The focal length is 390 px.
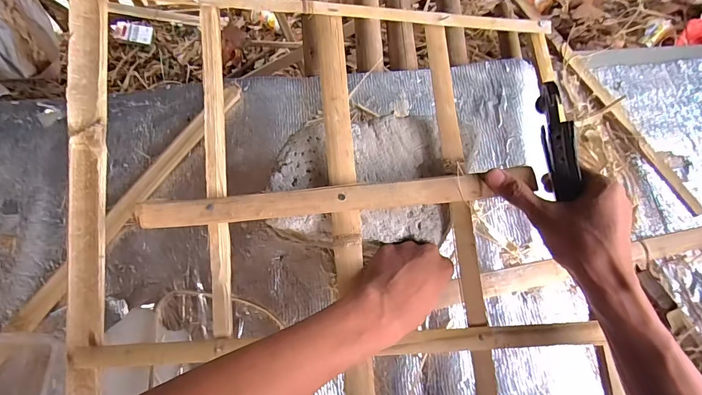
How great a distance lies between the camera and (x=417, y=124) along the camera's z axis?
1.397ft

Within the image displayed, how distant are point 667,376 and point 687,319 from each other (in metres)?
0.262

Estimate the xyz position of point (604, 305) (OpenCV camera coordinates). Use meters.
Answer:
(0.198, 0.084, 0.306)

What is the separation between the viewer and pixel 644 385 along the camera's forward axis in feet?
0.964

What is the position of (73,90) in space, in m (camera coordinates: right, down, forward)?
(-0.280, -0.107, 0.395)

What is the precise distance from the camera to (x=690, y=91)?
1.898ft

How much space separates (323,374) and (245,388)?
5.9cm

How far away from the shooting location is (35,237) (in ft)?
1.552

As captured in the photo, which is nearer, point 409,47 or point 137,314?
point 137,314

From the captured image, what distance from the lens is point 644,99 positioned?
57.1 cm

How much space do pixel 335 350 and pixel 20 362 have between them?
1.256ft

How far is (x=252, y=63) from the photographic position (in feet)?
3.528

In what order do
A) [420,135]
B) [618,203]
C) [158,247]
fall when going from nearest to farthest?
[618,203] < [420,135] < [158,247]

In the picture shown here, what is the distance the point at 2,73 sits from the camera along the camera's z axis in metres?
0.991

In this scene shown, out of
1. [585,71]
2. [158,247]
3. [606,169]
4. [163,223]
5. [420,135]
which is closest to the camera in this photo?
[163,223]

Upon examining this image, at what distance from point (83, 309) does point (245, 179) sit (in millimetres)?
213

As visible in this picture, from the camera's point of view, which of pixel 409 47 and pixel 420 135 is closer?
pixel 420 135

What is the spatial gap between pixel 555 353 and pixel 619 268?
0.173 meters

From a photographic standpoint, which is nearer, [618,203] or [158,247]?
[618,203]

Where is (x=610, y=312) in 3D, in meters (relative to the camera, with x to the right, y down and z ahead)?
(0.201, 0.089, 0.303)

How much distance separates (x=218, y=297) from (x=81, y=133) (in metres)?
0.212

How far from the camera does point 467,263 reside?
1.239ft

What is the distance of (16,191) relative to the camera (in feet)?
1.610
